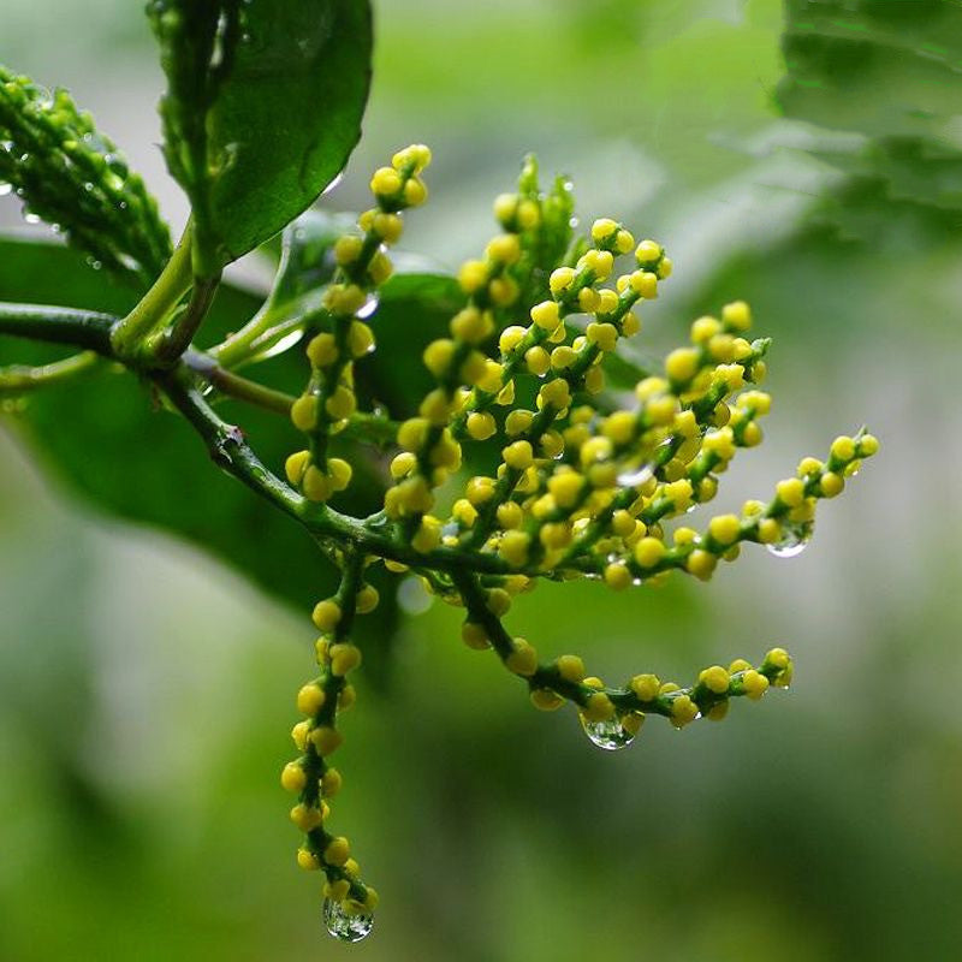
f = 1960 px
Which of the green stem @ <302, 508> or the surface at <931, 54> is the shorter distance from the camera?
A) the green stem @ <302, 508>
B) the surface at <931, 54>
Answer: A
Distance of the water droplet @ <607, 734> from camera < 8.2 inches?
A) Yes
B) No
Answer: A
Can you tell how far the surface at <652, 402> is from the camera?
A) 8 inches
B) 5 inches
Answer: B
